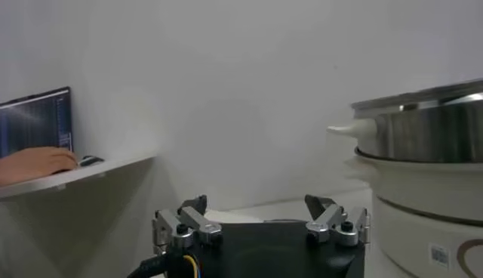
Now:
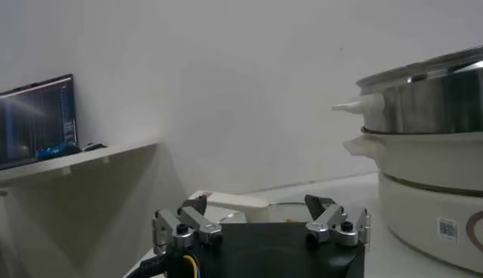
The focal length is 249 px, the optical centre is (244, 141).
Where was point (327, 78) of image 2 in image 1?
[322, 94]
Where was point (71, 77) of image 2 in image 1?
[68, 90]
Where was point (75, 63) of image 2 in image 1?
[73, 76]
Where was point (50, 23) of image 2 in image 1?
[49, 36]
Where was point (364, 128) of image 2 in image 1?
[357, 149]
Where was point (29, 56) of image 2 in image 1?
[26, 68]
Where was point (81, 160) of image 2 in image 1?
[77, 177]
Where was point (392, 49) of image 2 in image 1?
[385, 67]
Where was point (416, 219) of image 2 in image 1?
[409, 244]
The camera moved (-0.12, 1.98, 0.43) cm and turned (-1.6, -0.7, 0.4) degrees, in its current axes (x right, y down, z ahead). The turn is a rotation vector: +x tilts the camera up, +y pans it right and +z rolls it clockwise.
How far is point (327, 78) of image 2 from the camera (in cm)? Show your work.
In image 1: (322, 94)
Lens distortion: small
Corrected for the turn = (322, 94) rotated by (1.6, 0.7, -0.4) degrees = (325, 86)
Shift in y = 86 - 78 = 8 px, too small to triangulate
Estimated depth: about 63.0 cm
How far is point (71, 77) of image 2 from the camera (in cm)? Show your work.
In image 1: (68, 90)
Lens distortion: small
Corrected for the turn = (68, 90) rotated by (1.6, 0.7, -0.4) degrees = (71, 84)
Shift in y = 84 - 77 = 7 px, too small to triangulate
Estimated depth: about 76.9 cm
